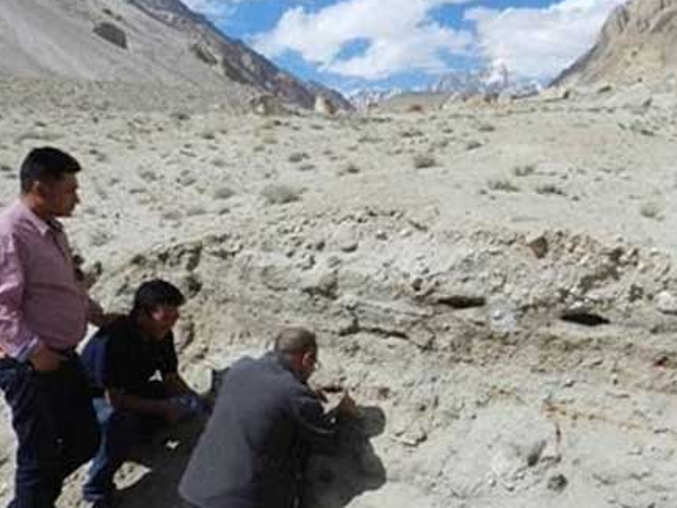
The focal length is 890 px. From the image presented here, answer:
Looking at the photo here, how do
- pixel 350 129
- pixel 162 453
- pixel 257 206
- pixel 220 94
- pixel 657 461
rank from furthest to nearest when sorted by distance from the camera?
1. pixel 220 94
2. pixel 350 129
3. pixel 257 206
4. pixel 162 453
5. pixel 657 461

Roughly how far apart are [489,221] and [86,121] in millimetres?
20771

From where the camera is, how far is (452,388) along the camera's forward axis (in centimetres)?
600

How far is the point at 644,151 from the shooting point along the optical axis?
1083cm

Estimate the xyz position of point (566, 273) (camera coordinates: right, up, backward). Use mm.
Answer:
(1544, -133, -5913)

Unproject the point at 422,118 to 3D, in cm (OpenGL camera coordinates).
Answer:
(217, 351, -2286)

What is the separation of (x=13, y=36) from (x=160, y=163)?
41404mm

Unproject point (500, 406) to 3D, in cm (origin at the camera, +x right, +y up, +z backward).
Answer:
(107, -101, -580)

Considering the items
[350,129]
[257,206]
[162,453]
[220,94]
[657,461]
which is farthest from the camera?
[220,94]

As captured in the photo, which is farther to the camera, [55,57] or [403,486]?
[55,57]

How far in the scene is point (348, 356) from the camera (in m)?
6.42

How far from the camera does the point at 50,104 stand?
3079cm

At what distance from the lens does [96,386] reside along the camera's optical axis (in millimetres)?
5950

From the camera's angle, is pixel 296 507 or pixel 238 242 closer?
pixel 296 507

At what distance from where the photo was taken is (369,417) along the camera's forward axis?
19.9ft

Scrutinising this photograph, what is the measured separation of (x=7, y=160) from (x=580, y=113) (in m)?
11.2

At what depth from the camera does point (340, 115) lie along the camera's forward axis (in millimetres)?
28842

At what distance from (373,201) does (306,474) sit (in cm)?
232

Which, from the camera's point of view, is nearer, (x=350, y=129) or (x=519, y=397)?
(x=519, y=397)

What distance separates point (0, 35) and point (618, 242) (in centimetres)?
5177

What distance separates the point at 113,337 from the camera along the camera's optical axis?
5.86 metres

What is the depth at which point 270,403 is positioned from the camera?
16.7 ft

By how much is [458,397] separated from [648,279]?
4.85ft
